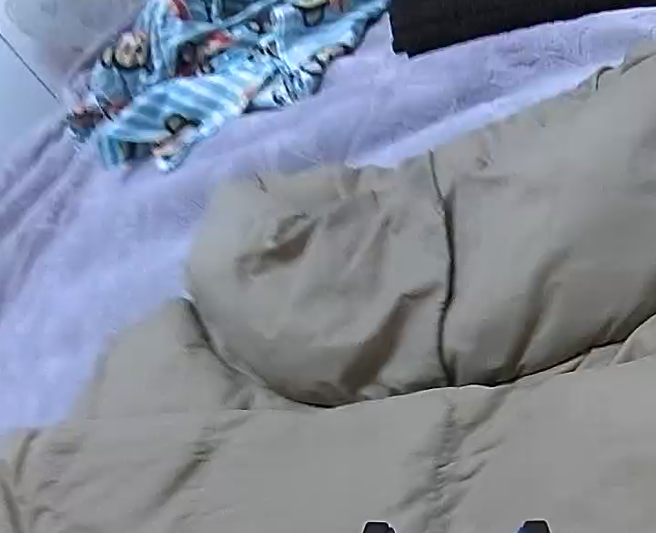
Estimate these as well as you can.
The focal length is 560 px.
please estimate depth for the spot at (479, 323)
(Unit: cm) 14.6
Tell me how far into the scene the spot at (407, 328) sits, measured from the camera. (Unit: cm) 16.3
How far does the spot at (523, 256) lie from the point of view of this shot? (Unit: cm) 14.3
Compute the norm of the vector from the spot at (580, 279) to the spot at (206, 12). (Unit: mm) 569
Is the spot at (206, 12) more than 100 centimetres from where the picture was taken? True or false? False.
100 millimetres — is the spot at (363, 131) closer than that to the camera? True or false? False.
